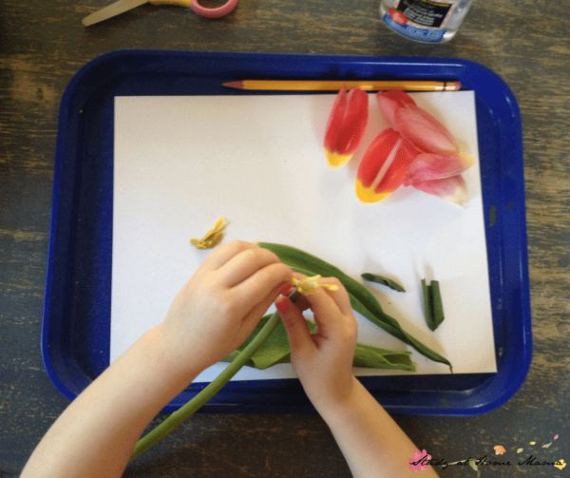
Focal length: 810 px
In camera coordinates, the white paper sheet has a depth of 24 inches.
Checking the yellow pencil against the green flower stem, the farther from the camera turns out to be the yellow pencil.
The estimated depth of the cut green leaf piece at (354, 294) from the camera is 24 inches.
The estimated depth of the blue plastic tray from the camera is 25 inches.
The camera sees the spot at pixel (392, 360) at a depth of 24 inches.
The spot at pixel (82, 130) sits 24 inches from the camera.
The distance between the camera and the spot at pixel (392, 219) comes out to 24 inches.
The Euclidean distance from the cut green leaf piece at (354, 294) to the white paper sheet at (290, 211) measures 3 inches.
